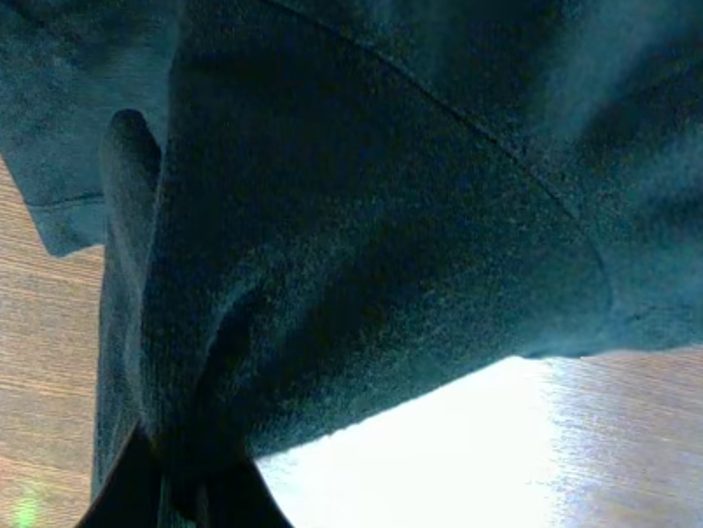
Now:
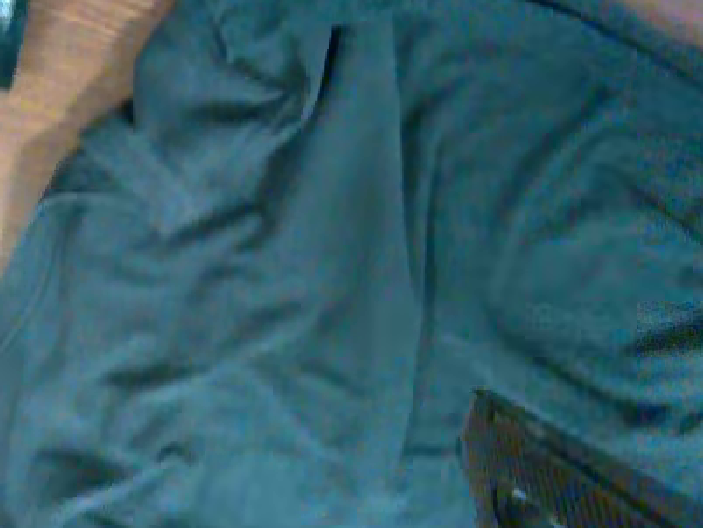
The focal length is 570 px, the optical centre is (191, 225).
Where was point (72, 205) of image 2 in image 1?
out of view
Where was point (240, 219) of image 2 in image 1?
out of view
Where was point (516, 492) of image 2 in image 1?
on the gripper
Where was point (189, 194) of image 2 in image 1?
out of view
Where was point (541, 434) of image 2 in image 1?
on the gripper
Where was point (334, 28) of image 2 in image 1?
out of view
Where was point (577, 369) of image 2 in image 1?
out of view
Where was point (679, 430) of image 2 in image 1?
out of view
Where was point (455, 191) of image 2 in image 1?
out of view
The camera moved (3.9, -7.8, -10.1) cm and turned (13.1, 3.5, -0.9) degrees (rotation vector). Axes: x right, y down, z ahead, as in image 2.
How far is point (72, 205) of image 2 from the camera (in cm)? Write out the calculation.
Match in image 1: out of view, so can't triangulate
Estimated depth ~ 31.6 cm
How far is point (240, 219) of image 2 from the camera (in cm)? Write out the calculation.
Match in image 1: out of view, so can't triangulate
Estimated depth ~ 32.5 cm
